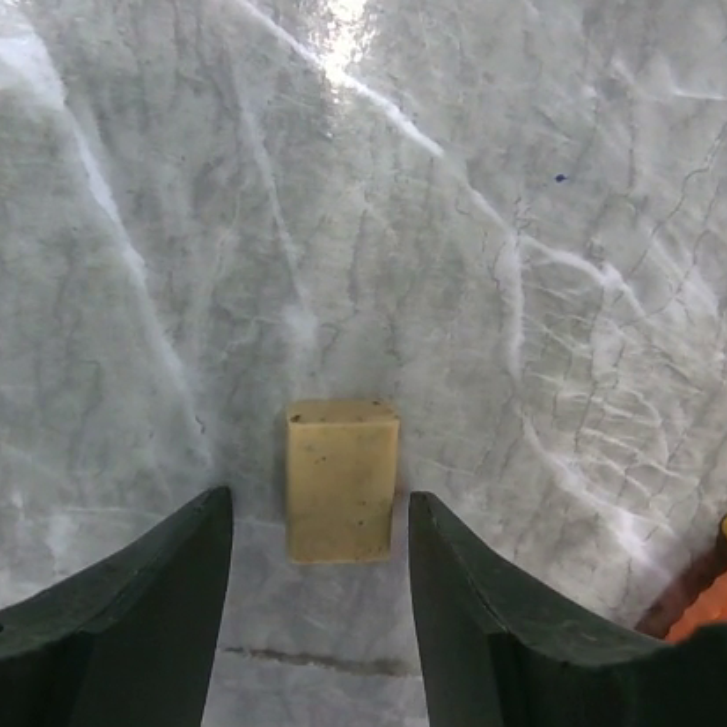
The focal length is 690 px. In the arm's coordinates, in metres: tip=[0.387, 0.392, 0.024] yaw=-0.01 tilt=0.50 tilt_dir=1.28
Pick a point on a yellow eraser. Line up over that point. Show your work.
Yellow eraser: at (340, 439)
Spot straight below the gripper: (315, 504)
Error right in the image ≈ 0.004 m
Error up in the image ≈ 0.018 m
Image right, in the arm's axes = (cos(yaw), sin(yaw)) = (cos(-0.01), sin(-0.01)) = (1.000, -0.010)
Image up, in the arm's axes = (-sin(yaw), cos(yaw)) = (0.010, 1.000)
Move = error right × image right + error up × image up = 0.004 × (1.000, -0.010) + 0.018 × (0.010, 1.000) = (0.004, 0.018) m
Goal = tip + move = (0.387, 0.392) + (0.004, 0.018) = (0.391, 0.410) m
Length of the move = √(0.004² + 0.018²) = 0.018 m
Lined up to begin with (within 0.02 m)? 0.018 < 0.02, so yes
